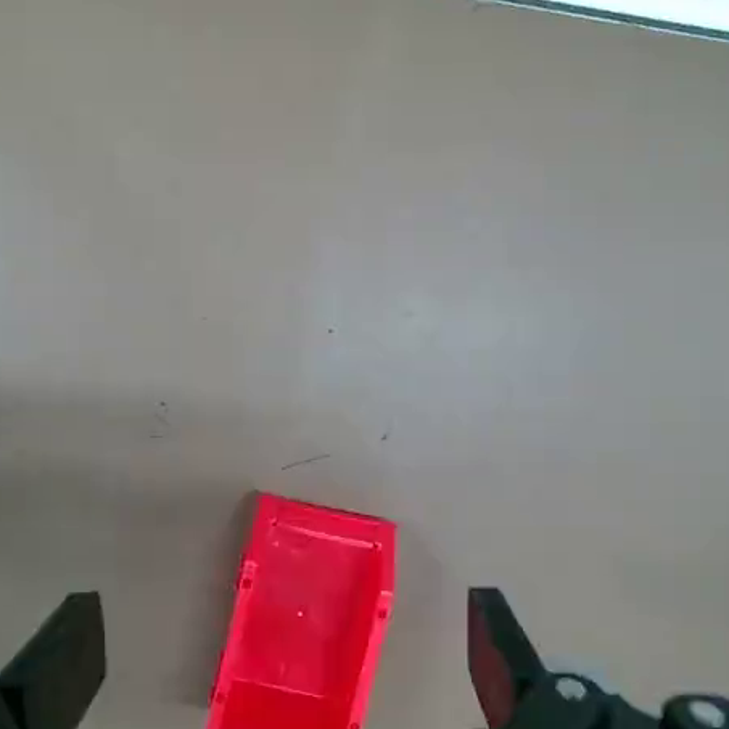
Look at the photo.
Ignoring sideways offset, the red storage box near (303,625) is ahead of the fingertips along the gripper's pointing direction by 35cm.
